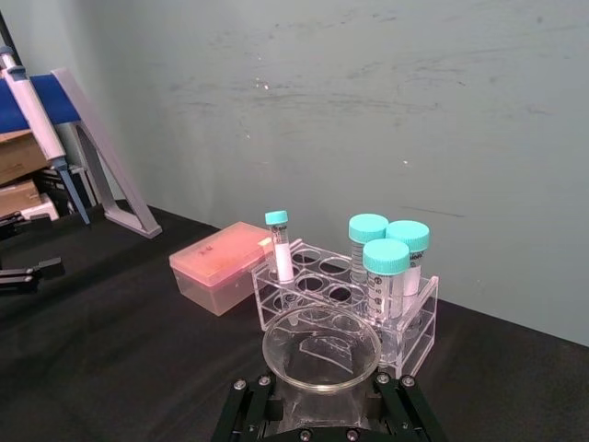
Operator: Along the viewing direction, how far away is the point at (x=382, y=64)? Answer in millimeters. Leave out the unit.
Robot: 610
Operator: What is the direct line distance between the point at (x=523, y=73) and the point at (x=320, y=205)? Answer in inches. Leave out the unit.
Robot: 17.9
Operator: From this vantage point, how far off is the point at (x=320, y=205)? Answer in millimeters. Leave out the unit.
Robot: 830
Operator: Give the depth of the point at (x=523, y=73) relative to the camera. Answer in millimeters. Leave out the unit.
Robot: 495
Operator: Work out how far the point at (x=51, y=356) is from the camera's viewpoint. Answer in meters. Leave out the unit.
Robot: 0.382
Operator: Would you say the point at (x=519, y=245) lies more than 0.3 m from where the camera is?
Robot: yes
